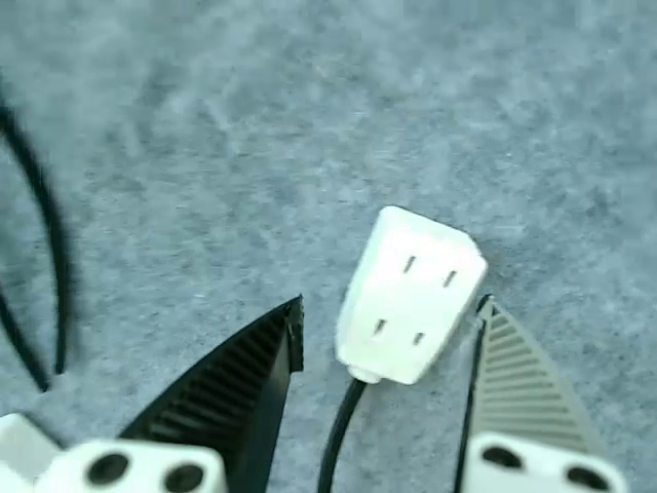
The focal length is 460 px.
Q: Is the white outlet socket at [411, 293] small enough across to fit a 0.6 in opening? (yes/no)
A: no
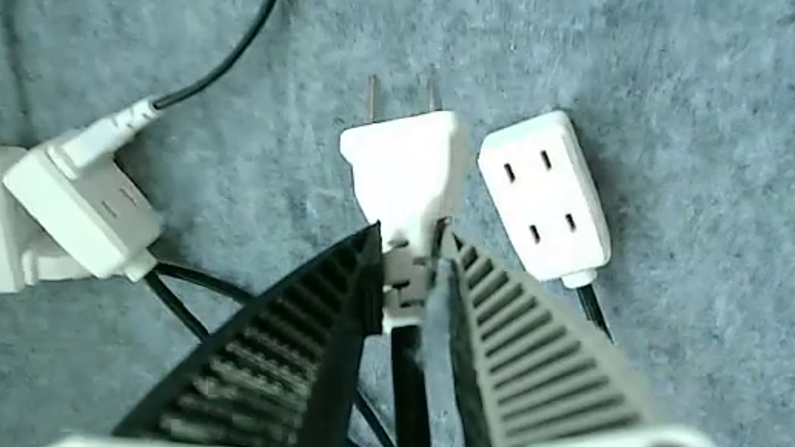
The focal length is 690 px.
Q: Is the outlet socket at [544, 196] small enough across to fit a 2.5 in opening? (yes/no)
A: yes
